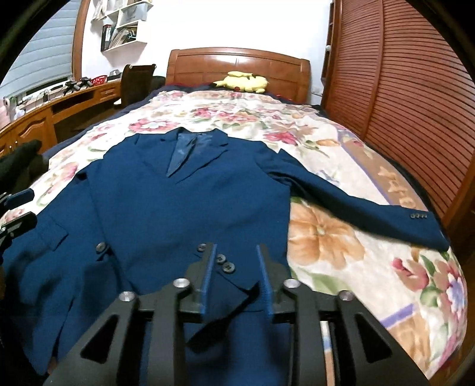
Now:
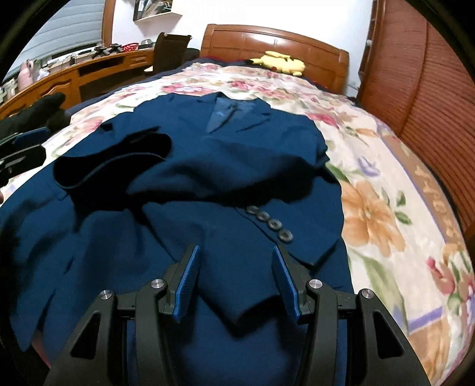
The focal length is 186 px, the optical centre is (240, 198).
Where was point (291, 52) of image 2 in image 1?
[253, 69]
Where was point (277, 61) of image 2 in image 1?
[239, 80]
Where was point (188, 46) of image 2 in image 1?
[154, 74]
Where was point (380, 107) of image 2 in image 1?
[343, 111]
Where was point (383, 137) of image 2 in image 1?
[344, 145]
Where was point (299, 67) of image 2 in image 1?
[261, 83]
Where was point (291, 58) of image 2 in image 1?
[254, 76]
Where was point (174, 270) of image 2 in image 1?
on the gripper
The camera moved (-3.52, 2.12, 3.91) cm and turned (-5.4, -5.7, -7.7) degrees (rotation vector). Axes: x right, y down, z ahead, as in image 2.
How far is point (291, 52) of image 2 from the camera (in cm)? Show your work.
Same point in image 1: (253, 69)
Lens distortion: too large to triangulate
Depth ≈ 127.4 cm
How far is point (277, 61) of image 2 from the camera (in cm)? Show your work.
Same point in image 1: (239, 80)
Lens distortion: too large to triangulate
Depth ≈ 121.3 cm
